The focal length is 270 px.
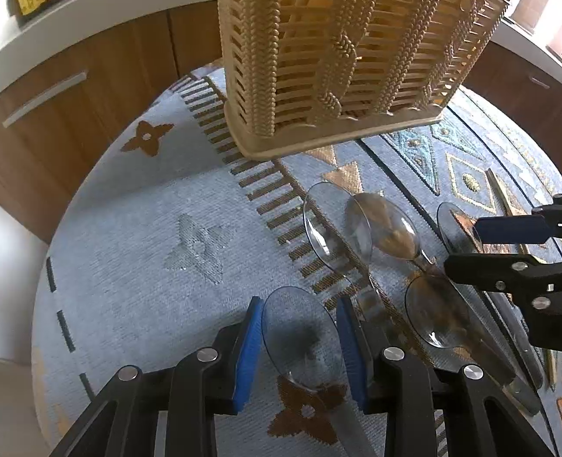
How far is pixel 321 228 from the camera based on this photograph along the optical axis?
0.489 feet

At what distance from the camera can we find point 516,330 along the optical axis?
0.123m

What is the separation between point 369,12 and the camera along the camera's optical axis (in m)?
0.089

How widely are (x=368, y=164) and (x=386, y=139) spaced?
0.032 m

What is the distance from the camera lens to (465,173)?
17.6cm

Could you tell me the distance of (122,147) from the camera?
17.1 cm

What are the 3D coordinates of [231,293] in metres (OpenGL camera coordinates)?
(-0.025, -0.032, -0.132)

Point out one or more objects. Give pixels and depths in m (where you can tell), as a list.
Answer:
- slatted basket [346,50]: 0.109 m
- clear spoon [297,337]
- desk [150,220]: 0.147 m

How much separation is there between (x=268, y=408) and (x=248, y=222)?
0.099 metres

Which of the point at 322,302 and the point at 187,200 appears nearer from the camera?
the point at 322,302

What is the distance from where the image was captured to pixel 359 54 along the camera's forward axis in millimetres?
114

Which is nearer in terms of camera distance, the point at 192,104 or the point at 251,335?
the point at 251,335

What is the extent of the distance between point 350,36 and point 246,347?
0.460 feet

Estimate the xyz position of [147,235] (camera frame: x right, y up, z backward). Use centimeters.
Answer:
(-7.8, -0.4, -14.3)

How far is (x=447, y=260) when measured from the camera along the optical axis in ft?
0.448

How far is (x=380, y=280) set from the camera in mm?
137

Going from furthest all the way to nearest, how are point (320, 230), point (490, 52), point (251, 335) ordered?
1. point (490, 52)
2. point (320, 230)
3. point (251, 335)

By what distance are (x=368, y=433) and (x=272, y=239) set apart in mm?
117
